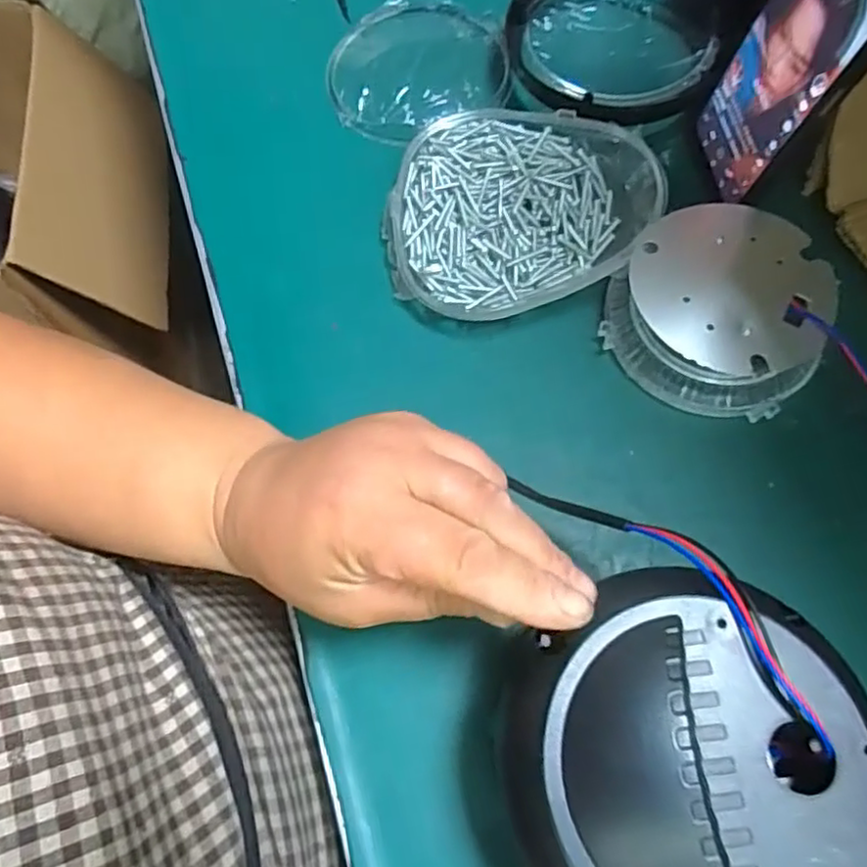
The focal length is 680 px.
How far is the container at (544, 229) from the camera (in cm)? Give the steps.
Opposite edges: (384, 215), (663, 215)
Actual span: about 15.8 cm
Apparent span = 663 - 384 = 279 px
Distance from the camera = focal length * actual span / apparent span = 680 * 15.8 / 279 = 38.5 cm
